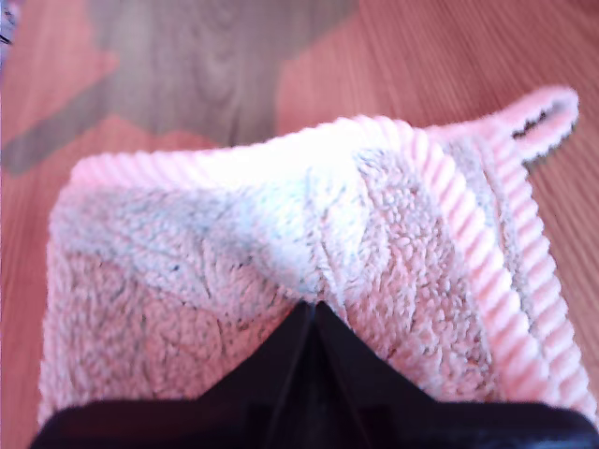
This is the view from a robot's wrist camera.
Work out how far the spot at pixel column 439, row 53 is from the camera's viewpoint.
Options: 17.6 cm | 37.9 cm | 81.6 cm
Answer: 17.6 cm
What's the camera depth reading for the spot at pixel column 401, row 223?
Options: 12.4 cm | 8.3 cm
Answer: 12.4 cm
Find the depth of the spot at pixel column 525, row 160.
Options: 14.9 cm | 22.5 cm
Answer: 14.9 cm
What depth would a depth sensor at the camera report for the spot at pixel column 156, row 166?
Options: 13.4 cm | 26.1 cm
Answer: 13.4 cm
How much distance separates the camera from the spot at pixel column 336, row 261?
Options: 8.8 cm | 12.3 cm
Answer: 12.3 cm
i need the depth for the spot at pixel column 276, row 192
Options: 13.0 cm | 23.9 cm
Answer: 13.0 cm
